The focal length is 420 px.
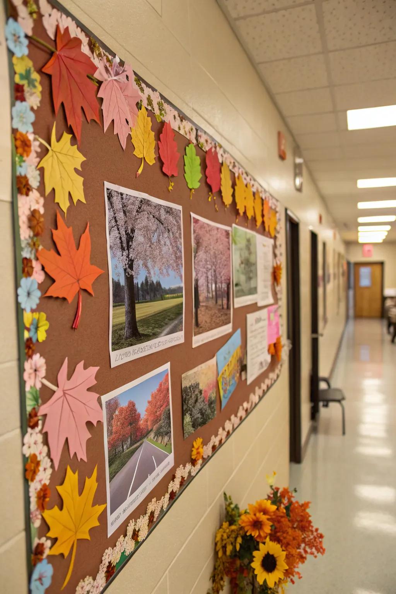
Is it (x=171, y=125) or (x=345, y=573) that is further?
(x=345, y=573)

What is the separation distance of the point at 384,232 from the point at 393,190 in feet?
20.6

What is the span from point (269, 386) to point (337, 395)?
8.61 ft

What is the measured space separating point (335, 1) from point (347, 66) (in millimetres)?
688

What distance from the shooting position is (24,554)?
2.33 feet

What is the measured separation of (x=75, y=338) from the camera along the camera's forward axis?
840 mm

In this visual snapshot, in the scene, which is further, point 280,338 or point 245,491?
point 280,338

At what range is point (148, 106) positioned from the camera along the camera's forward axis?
1.12m

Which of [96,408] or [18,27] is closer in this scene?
[18,27]

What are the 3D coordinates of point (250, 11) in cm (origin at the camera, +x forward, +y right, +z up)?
(186, 23, 126)

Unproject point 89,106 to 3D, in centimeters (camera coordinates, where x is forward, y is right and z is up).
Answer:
(87, -22, 39)

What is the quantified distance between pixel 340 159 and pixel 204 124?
3.40 meters

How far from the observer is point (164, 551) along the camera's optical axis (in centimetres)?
125

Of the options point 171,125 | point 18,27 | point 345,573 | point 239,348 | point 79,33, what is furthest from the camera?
point 345,573

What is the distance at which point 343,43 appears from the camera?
2.18 meters

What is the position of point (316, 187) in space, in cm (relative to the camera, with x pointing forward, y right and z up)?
(582, 163, 150)

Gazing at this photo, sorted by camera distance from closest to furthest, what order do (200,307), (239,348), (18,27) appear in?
(18,27) → (200,307) → (239,348)

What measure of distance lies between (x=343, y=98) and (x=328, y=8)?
1133 millimetres

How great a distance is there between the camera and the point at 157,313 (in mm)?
1167

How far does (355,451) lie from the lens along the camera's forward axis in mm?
4359

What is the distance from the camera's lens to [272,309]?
271 cm

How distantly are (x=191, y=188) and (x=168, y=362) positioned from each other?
57 cm

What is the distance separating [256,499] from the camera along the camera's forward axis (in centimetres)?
231
